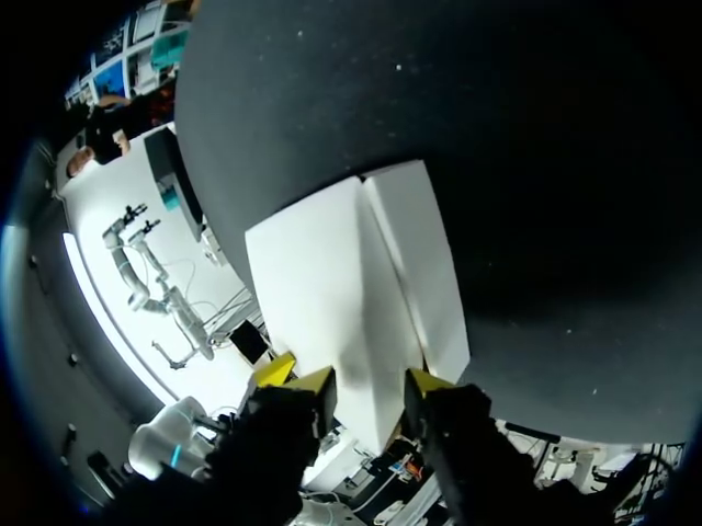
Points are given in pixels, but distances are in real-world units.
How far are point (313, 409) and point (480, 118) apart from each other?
0.417 feet

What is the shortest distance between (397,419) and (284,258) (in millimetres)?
127

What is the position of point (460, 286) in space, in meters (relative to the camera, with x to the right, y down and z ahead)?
(0.055, 0.003, 0.128)

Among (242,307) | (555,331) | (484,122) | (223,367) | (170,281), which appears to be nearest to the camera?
(484,122)

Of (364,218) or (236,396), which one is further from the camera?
(236,396)

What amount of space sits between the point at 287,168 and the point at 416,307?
0.156 metres

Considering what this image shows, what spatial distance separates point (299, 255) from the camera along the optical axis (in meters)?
0.131

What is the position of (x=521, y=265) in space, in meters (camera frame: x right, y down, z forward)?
(0.075, -0.007, 0.093)

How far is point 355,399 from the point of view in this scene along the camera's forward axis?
12.0cm

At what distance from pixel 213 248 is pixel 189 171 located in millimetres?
2164

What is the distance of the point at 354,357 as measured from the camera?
110mm

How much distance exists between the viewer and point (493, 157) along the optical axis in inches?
2.93

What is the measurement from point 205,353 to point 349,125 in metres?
1.776

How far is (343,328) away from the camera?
0.111 m

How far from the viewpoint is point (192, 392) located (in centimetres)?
225.5

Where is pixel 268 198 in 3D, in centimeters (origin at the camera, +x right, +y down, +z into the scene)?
(-10.9, -9.1, 22.7)

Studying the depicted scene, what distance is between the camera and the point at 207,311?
2591 millimetres

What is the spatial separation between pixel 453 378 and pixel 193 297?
336.1 cm

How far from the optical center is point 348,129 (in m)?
0.112

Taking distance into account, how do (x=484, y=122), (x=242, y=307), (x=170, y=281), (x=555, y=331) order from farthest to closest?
1. (x=170, y=281)
2. (x=242, y=307)
3. (x=555, y=331)
4. (x=484, y=122)

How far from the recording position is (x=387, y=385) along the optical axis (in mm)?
110

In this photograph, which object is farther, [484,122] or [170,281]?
[170,281]

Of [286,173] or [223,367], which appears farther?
[223,367]
